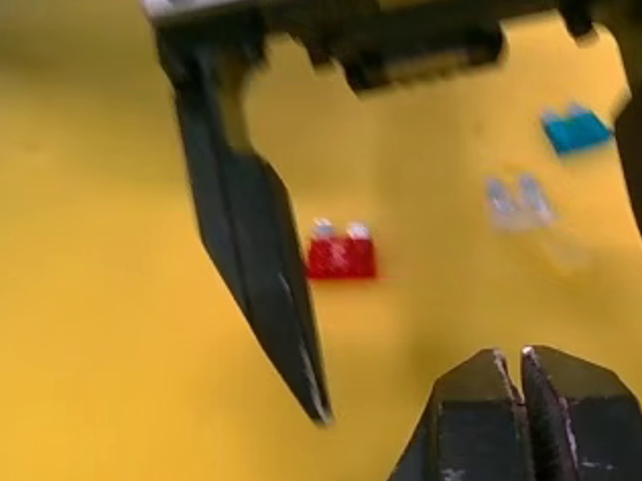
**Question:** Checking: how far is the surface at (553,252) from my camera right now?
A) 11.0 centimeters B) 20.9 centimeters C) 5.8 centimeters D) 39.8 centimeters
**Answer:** B) 20.9 centimeters

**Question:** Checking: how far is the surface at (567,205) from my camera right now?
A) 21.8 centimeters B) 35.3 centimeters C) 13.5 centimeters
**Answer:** A) 21.8 centimeters

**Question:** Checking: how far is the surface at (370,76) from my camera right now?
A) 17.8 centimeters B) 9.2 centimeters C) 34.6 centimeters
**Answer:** A) 17.8 centimeters

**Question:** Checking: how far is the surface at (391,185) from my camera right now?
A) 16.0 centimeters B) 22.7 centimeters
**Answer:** B) 22.7 centimeters

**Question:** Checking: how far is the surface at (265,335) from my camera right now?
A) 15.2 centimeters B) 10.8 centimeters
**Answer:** A) 15.2 centimeters

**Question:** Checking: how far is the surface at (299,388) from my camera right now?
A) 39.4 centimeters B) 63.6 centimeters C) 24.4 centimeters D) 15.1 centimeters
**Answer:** D) 15.1 centimeters

